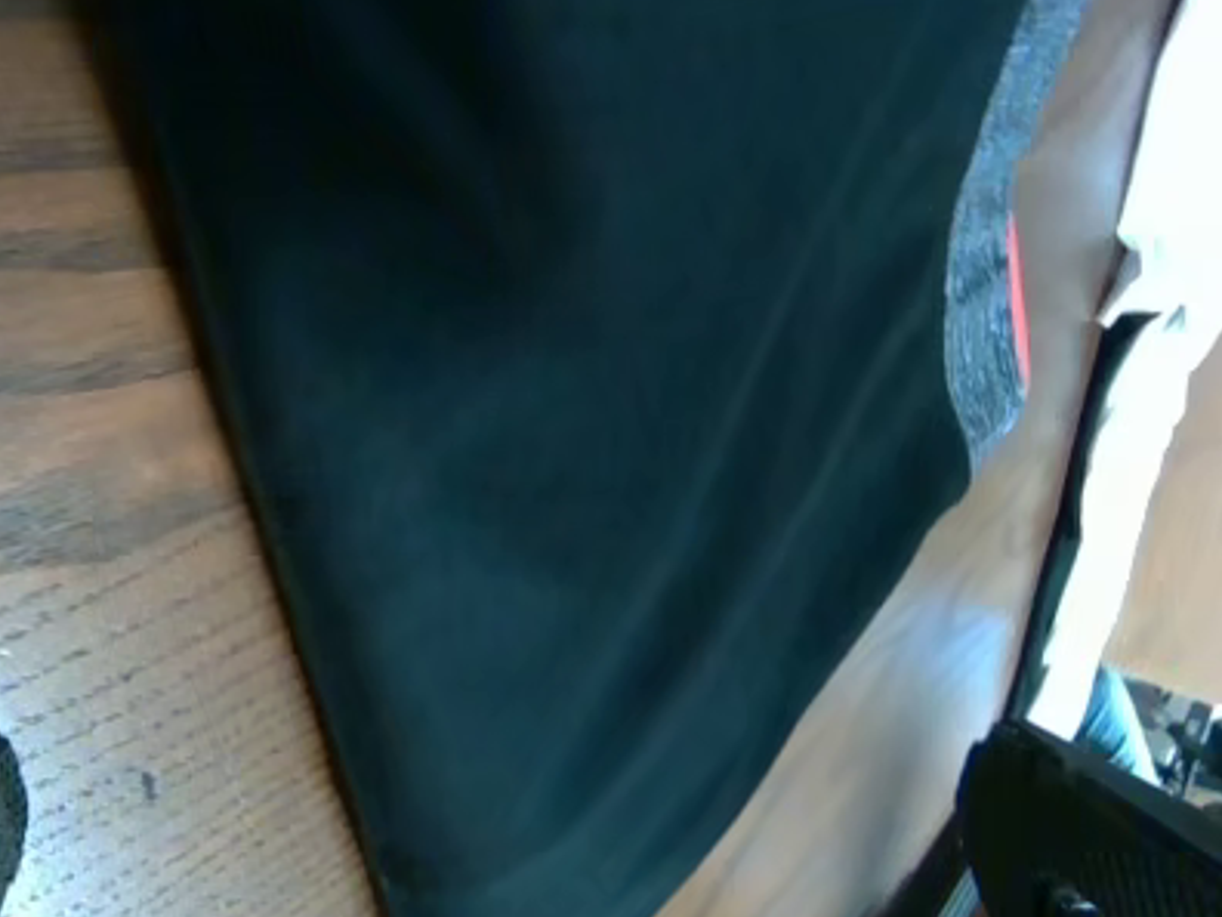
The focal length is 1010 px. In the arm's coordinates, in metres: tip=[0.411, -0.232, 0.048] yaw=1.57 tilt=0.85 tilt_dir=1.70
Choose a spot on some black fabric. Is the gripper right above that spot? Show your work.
Black fabric: pixel (566, 106)
Going straight down, the gripper lands at: (161, 576)
Error right in the picture ~ 0.042 m
Error up in the picture ~ 0.058 m
Picture right, in the arm's axes = (cos(yaw), sin(yaw)) = (cos(1.57), sin(1.57)) = (0.001, 1.000)
Picture up, in the arm's axes = (-sin(yaw), cos(yaw)) = (-1.000, 0.001)
Move = error right * picture right + error up * picture up = 0.042 * (0.001, 1.000) + 0.058 * (-1.000, 0.001) = (-0.058, 0.042) m
Goal = tip + move = (0.411, -0.232) + (-0.058, 0.042) = (0.353, -0.190) m
Distance to move = sqrt((-0.058)**2 + 0.042**2) = 0.072 m
Lined up (within 0.02 m)? 0.072 >= 0.02, so no
